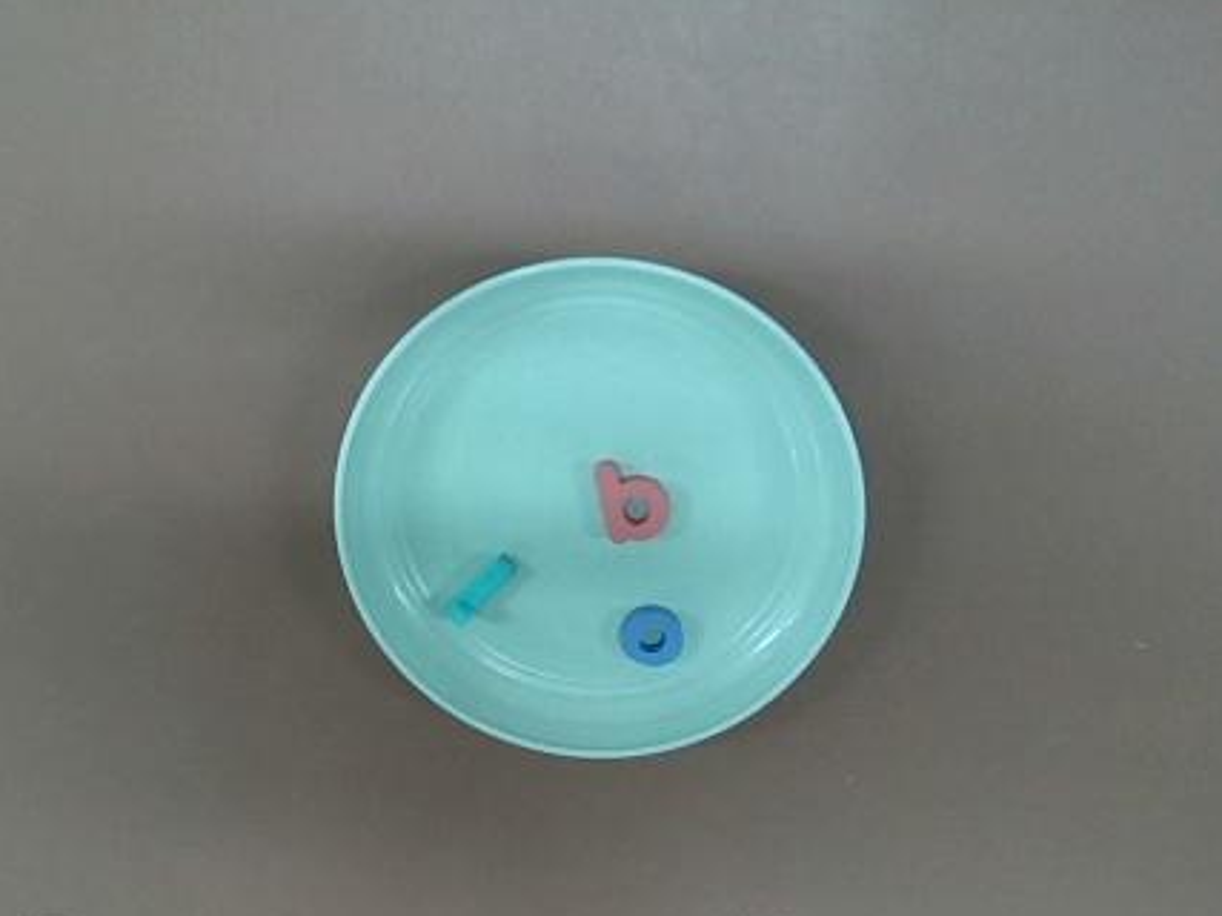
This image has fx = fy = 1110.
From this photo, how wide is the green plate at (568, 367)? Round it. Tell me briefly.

Maybe 8 in.

